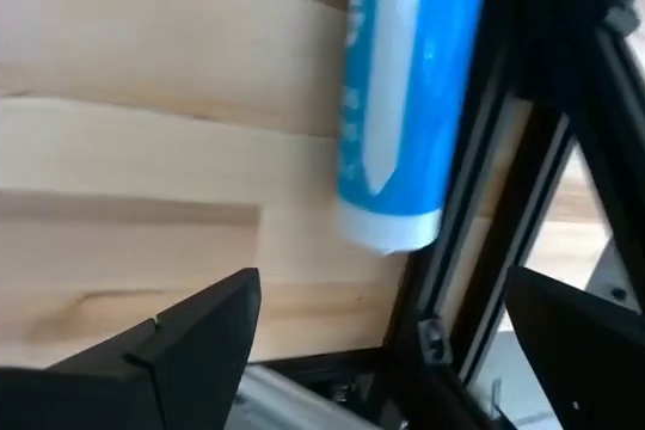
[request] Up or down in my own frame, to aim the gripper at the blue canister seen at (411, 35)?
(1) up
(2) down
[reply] 1
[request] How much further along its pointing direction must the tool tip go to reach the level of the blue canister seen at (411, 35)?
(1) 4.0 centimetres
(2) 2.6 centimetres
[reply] 1
